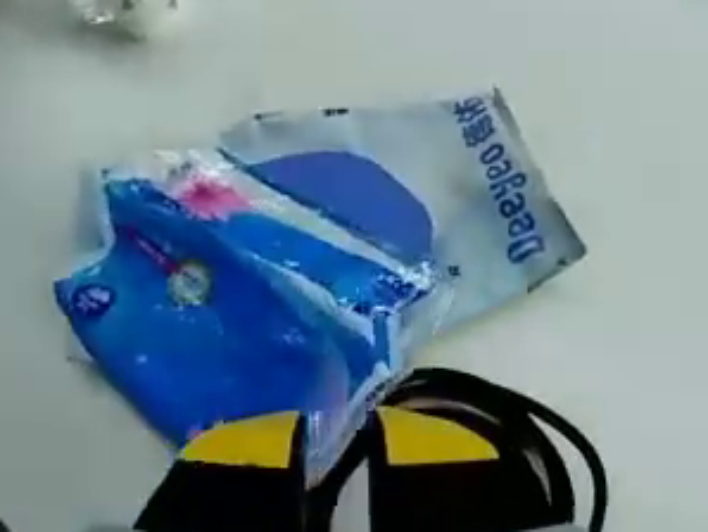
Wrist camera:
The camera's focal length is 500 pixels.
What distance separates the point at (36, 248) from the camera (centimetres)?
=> 23.9 centimetres
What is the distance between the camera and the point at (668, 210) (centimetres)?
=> 20.9 centimetres
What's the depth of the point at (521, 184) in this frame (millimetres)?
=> 198 millimetres
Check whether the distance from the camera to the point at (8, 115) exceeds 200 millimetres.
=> Yes
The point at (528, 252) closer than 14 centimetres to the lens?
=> No
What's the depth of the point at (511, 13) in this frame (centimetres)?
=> 28.2 centimetres
